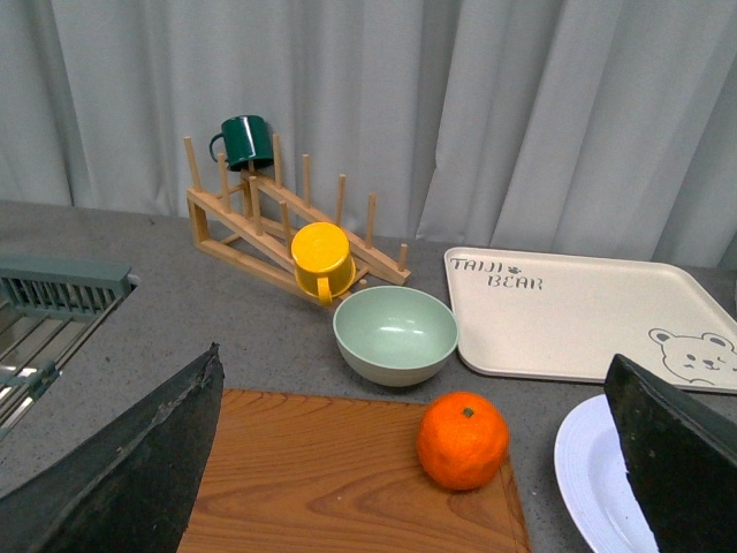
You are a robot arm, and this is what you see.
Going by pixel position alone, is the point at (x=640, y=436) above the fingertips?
No.
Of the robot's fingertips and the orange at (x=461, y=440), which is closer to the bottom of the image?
The orange at (x=461, y=440).
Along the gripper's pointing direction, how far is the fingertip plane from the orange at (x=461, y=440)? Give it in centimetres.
17.2 cm.
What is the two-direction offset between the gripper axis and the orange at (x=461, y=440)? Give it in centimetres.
6.4 cm to the right / 21.7 cm down.
